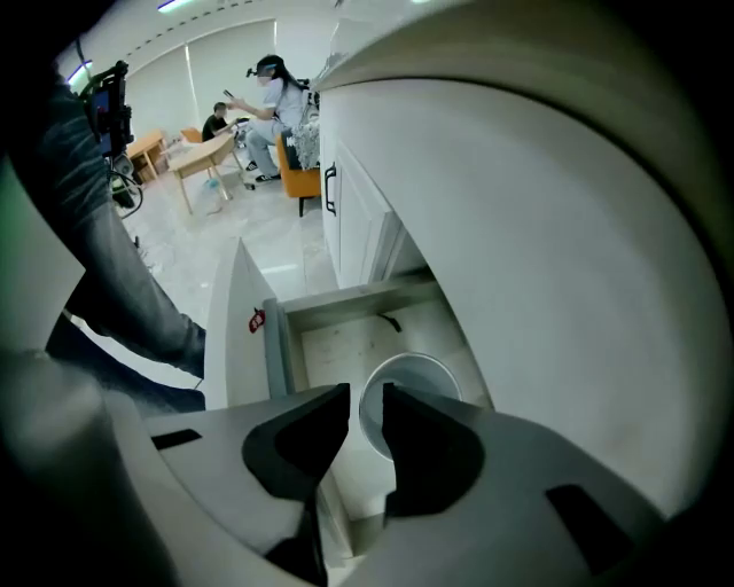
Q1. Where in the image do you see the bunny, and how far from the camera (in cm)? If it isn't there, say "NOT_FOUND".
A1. NOT_FOUND

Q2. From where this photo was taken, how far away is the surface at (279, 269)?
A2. Approx. 86.0 centimeters.

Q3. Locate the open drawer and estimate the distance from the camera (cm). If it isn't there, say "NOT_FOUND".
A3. (343, 302), 17.7 centimeters

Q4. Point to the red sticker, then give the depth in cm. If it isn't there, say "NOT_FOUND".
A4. (255, 321), 11.5 centimeters

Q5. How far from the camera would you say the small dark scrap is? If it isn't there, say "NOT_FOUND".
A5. Approx. 22.1 centimeters.

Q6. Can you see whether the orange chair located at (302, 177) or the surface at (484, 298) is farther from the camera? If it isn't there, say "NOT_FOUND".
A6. The orange chair located at (302, 177).

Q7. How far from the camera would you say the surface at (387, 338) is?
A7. Approx. 21.3 centimeters.

